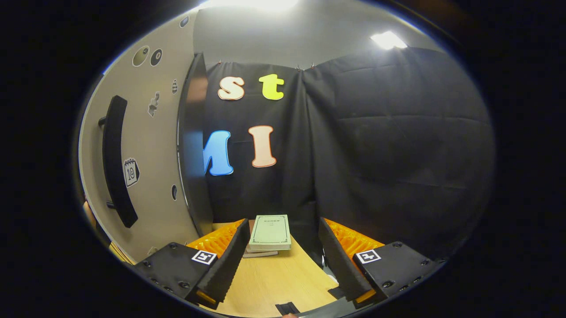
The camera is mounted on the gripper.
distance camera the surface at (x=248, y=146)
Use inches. 33 in or so.
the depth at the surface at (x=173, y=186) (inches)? 11 in, roughly.
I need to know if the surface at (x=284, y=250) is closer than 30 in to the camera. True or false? True.
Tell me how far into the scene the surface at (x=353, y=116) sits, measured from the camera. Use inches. That's 26 in.
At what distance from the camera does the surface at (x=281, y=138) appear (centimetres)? Maybe 89 cm.
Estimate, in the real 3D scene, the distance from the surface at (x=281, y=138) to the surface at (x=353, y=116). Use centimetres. Best guess: 47 cm.
